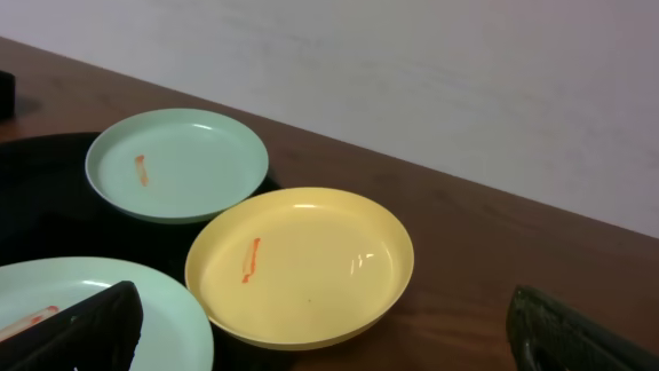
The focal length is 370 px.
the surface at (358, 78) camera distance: 0.56 m
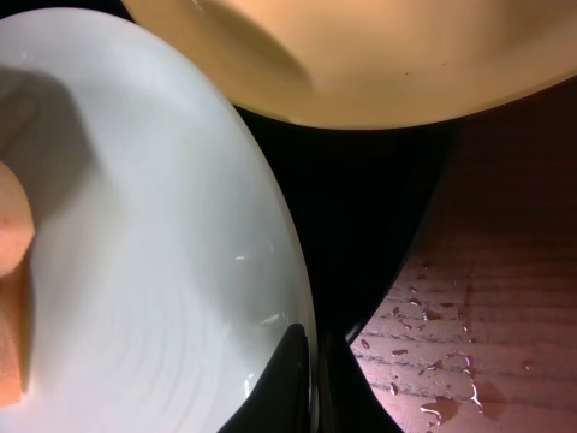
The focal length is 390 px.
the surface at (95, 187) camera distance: 0.13 m
